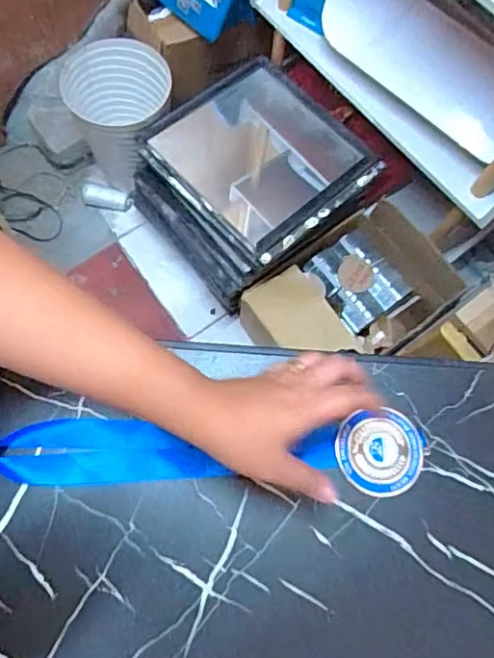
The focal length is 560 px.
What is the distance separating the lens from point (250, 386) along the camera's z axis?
1.409 ft

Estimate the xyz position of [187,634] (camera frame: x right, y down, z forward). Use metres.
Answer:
(-0.047, 0.237, 0.469)

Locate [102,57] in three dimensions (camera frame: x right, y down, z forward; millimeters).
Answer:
(-307, -580, 1136)

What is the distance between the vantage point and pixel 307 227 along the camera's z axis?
1.032 meters

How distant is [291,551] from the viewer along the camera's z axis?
1.597ft

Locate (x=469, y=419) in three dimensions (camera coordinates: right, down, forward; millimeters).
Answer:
(202, 80, 523)

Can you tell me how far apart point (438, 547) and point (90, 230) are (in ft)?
3.626

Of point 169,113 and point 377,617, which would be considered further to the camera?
point 169,113

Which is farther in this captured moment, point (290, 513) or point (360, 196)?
point (360, 196)

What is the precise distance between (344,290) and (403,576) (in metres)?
0.785

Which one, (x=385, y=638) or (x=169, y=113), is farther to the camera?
(x=169, y=113)

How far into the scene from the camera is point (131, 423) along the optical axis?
0.502 meters

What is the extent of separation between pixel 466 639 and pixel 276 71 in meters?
1.065

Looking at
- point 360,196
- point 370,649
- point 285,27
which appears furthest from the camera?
point 360,196

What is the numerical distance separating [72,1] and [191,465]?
1166 millimetres

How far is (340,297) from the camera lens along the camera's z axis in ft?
3.974

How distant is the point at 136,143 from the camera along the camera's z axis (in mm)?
1093

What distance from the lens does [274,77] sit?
117.3 centimetres

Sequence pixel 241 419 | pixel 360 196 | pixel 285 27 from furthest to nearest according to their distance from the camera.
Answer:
pixel 360 196 → pixel 285 27 → pixel 241 419

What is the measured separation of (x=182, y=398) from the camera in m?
0.387

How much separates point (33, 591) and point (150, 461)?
0.433ft

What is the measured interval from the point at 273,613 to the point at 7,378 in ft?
0.981

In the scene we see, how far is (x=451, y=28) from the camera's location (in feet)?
3.281
